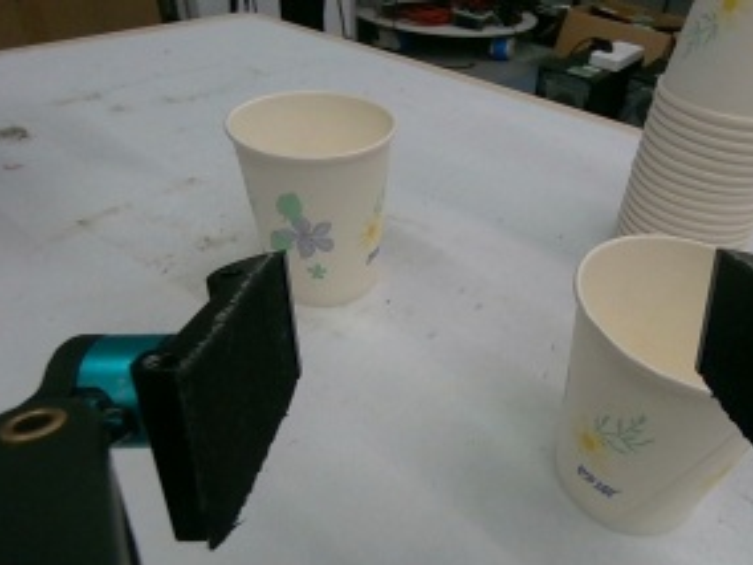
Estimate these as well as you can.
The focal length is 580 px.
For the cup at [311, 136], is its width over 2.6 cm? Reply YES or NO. YES
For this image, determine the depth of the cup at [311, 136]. 10.9 in from the camera.
